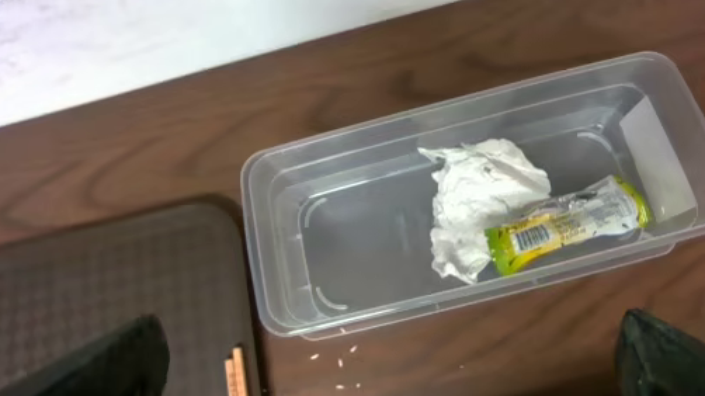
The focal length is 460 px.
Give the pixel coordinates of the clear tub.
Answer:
[288,216]

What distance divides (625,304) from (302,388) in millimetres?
274

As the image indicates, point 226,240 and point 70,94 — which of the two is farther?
point 70,94

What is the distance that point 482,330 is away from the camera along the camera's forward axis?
371mm

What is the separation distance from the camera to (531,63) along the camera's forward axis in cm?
43.0

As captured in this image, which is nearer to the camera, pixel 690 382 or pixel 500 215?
pixel 690 382

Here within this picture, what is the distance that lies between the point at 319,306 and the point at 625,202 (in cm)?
26.7

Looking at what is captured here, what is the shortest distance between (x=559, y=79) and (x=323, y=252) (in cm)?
23.9

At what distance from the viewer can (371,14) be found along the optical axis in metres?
0.461

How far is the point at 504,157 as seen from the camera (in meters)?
0.370

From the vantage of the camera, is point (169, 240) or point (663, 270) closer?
point (663, 270)

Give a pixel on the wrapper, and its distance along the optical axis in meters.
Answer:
[563, 222], 0.349 meters

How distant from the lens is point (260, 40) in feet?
1.530

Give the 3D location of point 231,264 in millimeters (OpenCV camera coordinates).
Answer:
(-109, 60, 421)

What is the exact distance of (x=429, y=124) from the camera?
350 mm

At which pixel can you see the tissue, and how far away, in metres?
(471, 202), 0.376 metres

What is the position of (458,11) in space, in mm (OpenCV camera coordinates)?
(110, -193, 460)

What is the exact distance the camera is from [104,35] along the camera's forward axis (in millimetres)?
419

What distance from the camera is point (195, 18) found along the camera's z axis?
42.1 cm

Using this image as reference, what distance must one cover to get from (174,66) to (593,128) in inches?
16.29
